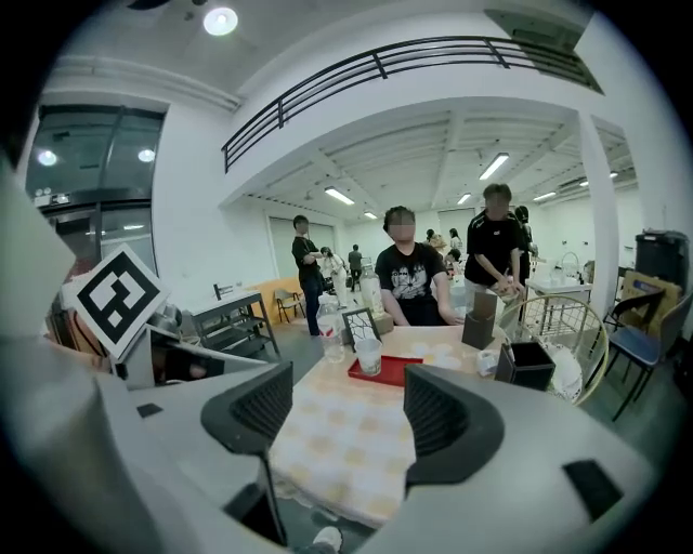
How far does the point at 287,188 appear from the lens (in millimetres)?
2964

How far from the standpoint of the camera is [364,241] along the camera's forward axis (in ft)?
16.868

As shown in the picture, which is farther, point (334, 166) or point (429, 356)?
point (334, 166)

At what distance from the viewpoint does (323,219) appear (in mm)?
4924

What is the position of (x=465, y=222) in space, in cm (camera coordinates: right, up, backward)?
(375.7, 184.5, -438.7)

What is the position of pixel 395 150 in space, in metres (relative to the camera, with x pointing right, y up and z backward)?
(0.790, 2.098, -2.187)

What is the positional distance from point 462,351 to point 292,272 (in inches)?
154.77

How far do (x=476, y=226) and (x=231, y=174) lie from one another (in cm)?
346.7

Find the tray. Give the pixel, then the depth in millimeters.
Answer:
(392, 371), 402 millimeters

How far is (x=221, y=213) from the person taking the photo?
2.399 meters

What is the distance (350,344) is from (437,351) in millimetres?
308

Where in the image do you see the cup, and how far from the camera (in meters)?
(368,356), 0.386 meters

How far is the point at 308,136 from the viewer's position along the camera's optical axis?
1.480 meters

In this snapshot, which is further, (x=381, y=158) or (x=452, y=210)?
(x=452, y=210)

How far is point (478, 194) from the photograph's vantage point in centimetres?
407.0

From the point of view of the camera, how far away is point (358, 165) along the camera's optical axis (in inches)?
100.61

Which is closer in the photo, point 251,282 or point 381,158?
point 381,158

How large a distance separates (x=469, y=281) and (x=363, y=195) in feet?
11.185

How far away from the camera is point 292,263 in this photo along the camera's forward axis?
395.5cm
